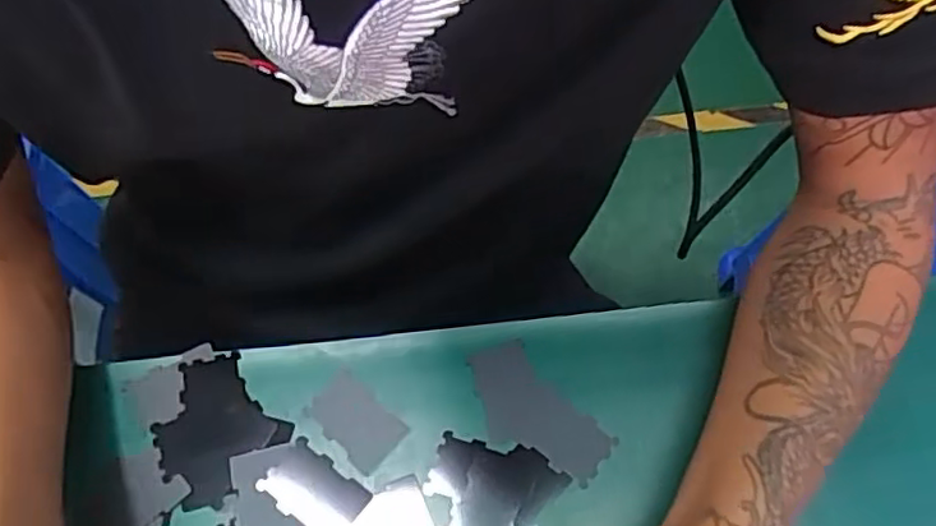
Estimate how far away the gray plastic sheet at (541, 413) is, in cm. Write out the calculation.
Opposite edges: (471, 355), (591, 478)
True span ≈ 9.3 cm
Span in the image = √((591 − 471)² + (478 − 355)²) = 172 px
Focal length ≈ 770 px
Depth = focal length × true span ÷ span in the image = 770 × 9.3 ÷ 172 = 41.6 cm
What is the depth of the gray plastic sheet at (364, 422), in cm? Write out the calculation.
Opposite edges: (324, 388), (389, 454)
True span ≈ 5.1 cm
Span in the image = √((389 − 324)² + (454 − 388)²) = 93 px
Depth = focal length × true span ÷ span in the image = 770 × 5.1 ÷ 93 = 42.2 cm
